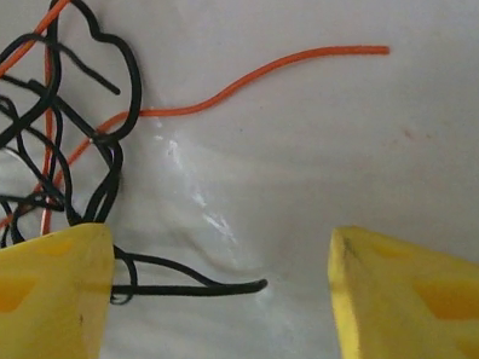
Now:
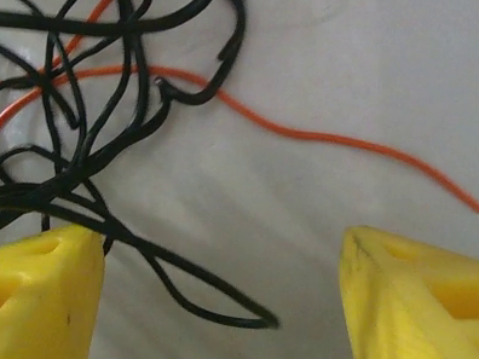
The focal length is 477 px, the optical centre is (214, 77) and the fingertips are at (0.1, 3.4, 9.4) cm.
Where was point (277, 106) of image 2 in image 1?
[192, 91]
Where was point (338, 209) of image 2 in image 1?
[283, 133]
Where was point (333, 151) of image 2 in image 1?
[249, 91]
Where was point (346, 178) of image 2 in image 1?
[272, 104]
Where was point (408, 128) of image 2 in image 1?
[288, 30]
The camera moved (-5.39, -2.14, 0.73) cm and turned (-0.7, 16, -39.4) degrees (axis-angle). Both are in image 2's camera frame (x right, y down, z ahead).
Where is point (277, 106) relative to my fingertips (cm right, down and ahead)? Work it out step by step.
In image 1: (192, 91)
Lens distortion: small
Corrected for the turn = (192, 91) rotated by (0.7, -16, 39.4) degrees = (62, 22)
Disparity in x = 62 − 277 = -215 px
Pixels from centre = 62 − 214 = -152 px
Depth = (focal length × move right − pixels from centre × move ahead) / disparity = (477 × (-5.39) − (-152) × 0.73) / (-215) = (-2571.03 − (-110.96)) / (-215) = -2460.07 / (-215) = 11.4 cm
Right of the camera = (x − centre x) × depth / focal length = (277 − 214) × 11.4 / 477 = 1.5 cm
Down from the camera = (y − centre y) × depth / focal length = (106 − 77) × 11.4 / 477 = 0.7 cm
From the fingertips = (right, down, depth) − fingertips = (1.5, 0.7, 11.4) − (0.1, 3.4, 9.4) = (1.4, -2.7, 2.0) cm
Between the fingers? no
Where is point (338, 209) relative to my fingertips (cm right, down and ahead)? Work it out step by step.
In image 1: (283, 133)
Lens distortion: small
Corrected for the turn = (283, 133) rotated by (0.7, -16, 39.4) degrees = (109, 115)
Disparity in x = 109 − 338 = -229 px
Pixels from centre = 109 − 214 = -105 px
Depth = (focal length × move right − pixels from centre × move ahead) / disparity = (477 × (-5.39) − (-105) × 0.73) / (-229) = (-2571.03 − (-76.65)) / (-229) = -2494.38 / (-229) = 10.9 cm
Right of the camera = (x − centre x) × depth / focal length = (338 − 214) × 10.9 / 477 = 2.8 cm
Down from the camera = (y − centre y) × depth / focal length = (209 − 77) × 10.9 / 477 = 3.0 cm
From the fingertips = (right, down, depth) − fingertips = (2.8, 3.0, 10.9) − (0.1, 3.4, 9.4) = (2.7, -0.4, 1.5) cm
Between the fingers? no
